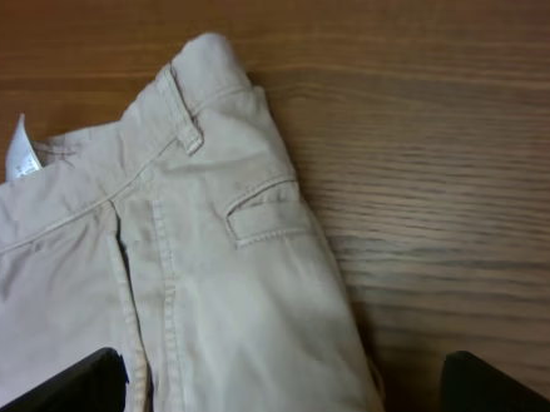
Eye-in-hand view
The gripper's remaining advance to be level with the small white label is 0.176 metres.
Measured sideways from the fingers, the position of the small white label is 0.165 metres left.
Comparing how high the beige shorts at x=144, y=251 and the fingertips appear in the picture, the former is higher.
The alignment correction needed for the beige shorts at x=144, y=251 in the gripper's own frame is 0.075 metres left and 0.034 metres down.
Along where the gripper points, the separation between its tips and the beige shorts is 0.122 metres.
